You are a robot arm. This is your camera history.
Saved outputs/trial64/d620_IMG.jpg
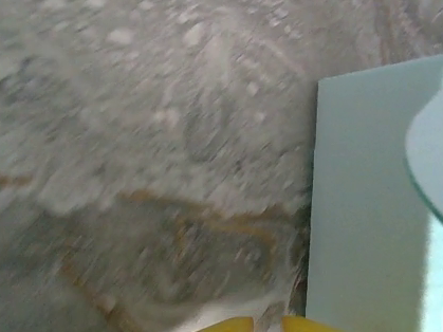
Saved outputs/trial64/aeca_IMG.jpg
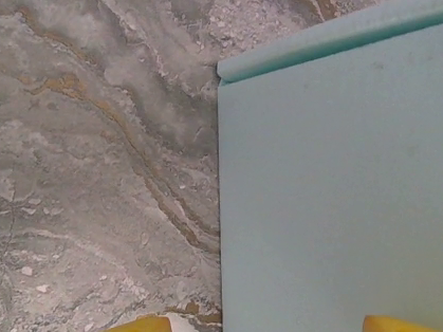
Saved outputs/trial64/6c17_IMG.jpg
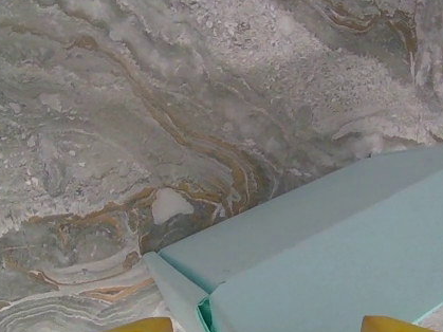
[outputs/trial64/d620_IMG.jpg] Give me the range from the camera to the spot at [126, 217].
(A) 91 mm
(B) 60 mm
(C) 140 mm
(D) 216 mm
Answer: (A)
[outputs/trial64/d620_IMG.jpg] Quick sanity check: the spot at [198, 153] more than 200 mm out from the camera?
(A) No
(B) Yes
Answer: (A)
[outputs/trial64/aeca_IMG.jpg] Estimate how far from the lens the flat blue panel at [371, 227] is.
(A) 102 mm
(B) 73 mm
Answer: (A)
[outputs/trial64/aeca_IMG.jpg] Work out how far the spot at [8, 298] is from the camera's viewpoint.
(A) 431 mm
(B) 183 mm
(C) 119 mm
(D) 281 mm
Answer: (C)
